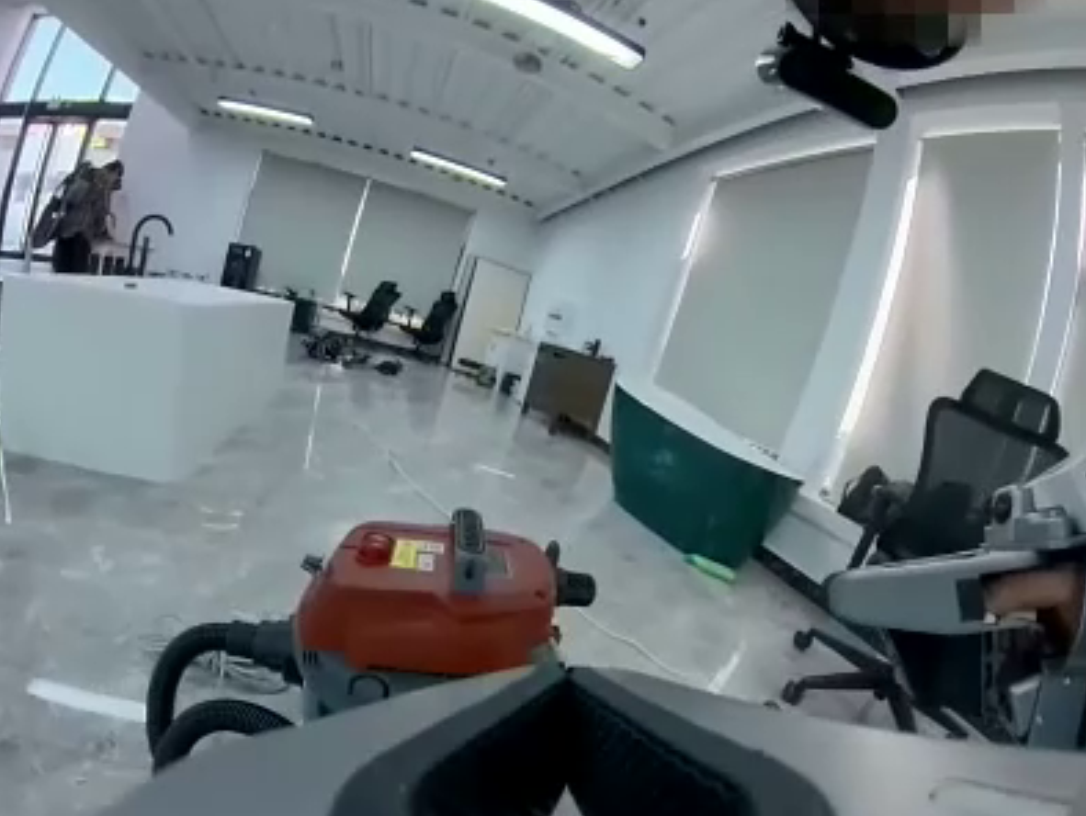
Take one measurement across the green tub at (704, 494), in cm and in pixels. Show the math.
Actual span: about 93.5 cm
Opposite edges: (614, 433), (768, 529)
Span in pixels = sqrt((768 - 614)^2 + (529 - 433)^2) = 181 px
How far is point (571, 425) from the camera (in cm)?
405.3
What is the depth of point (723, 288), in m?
2.851
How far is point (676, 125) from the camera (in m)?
2.923
